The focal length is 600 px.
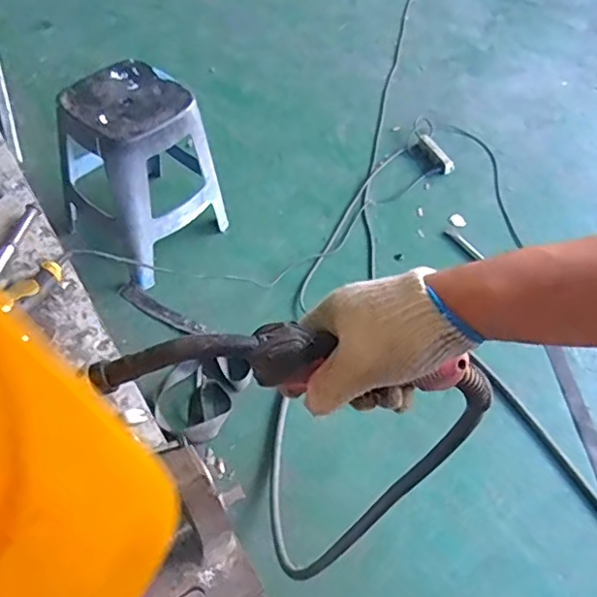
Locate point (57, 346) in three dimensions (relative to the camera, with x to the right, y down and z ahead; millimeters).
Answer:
(-396, 79, 987)

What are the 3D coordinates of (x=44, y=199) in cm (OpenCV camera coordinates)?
(-84.1, -32.8, 198.3)

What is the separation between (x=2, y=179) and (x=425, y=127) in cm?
150.0

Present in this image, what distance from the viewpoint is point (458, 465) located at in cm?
146.8

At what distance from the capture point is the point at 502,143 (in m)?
2.258

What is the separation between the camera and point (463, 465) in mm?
1469

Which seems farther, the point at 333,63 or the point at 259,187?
the point at 333,63

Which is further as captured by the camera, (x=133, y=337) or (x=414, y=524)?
(x=133, y=337)

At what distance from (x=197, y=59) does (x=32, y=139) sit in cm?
70.9

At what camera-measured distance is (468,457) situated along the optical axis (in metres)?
1.479

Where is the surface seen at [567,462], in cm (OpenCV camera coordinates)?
(67.4, 41.2, 150.4)

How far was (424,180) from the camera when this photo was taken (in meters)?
2.104

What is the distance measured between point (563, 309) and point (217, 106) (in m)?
2.063

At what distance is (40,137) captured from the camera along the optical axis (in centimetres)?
209.4

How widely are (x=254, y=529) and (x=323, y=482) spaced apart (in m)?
0.206

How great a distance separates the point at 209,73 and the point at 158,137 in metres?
0.992

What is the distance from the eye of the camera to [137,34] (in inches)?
99.25

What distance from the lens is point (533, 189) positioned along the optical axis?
6.934 ft

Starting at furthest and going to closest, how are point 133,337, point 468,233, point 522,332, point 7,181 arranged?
point 468,233, point 133,337, point 7,181, point 522,332

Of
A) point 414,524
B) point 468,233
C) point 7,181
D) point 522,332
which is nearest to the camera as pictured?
point 522,332

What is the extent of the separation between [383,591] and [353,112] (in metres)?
1.691

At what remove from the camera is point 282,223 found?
6.280ft

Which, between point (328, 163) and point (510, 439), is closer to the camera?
point (510, 439)
